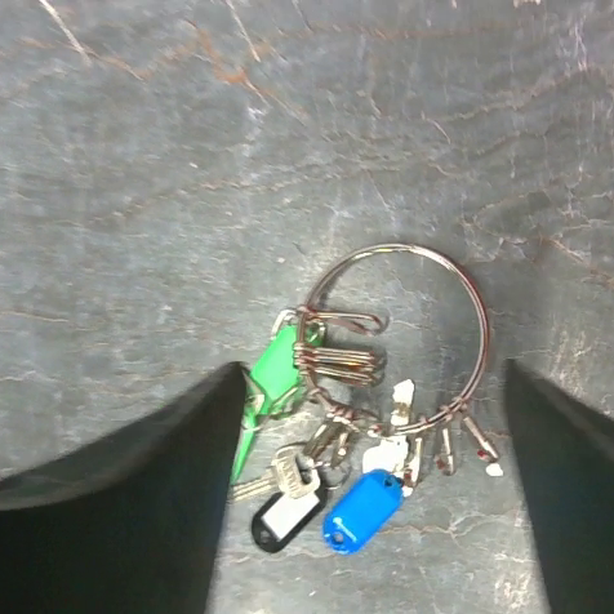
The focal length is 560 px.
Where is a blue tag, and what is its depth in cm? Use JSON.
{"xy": [363, 510], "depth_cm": 25.7}
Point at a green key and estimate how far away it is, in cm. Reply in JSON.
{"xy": [276, 392], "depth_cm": 26.2}
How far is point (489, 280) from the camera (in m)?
0.243
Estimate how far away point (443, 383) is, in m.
0.250
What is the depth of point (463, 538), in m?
0.254
